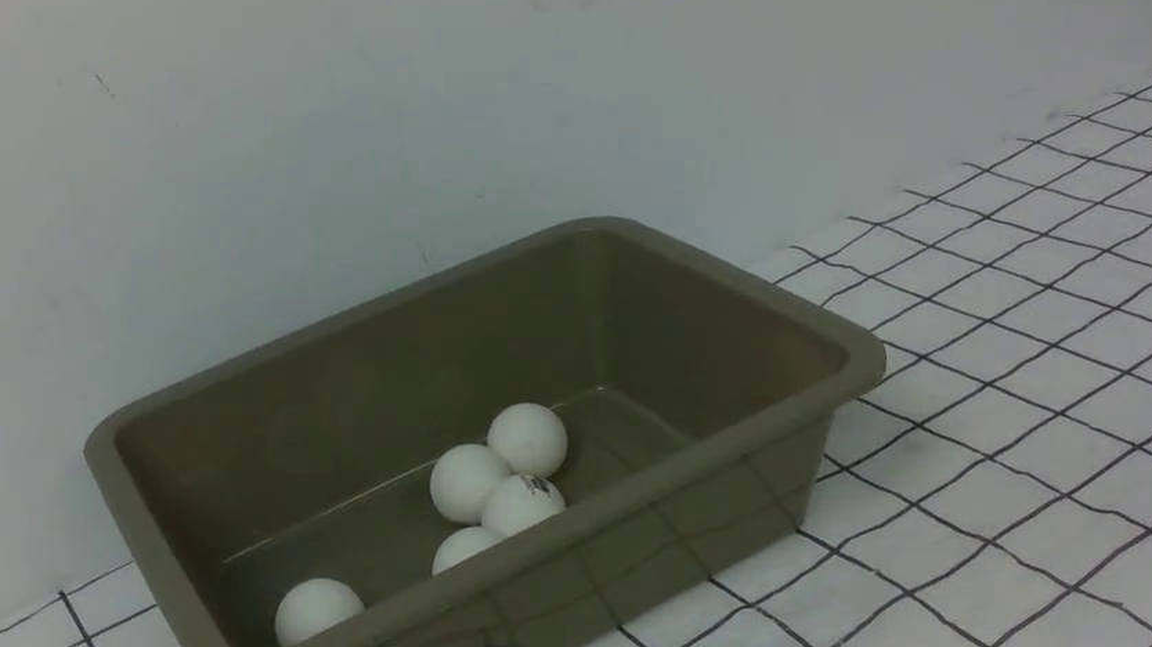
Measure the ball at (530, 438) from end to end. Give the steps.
Actual size ≈ 3.9 cm
Opposite edges: (502, 411), (559, 467)
Size in pixels = sqrt((559 - 502)^2 + (467 - 411)^2) = 80 px
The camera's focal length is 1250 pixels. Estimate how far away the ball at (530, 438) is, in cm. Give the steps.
Depth = focal length * actual size / size in pixels = 1250 * 3.9 / 80 = 60.9 cm
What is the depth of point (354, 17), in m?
0.588
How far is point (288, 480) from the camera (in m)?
0.624
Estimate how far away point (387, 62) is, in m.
0.606
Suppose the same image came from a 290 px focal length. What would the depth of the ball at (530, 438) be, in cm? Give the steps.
Depth = focal length * actual size / size in pixels = 290 * 3.9 / 80 = 14.1 cm
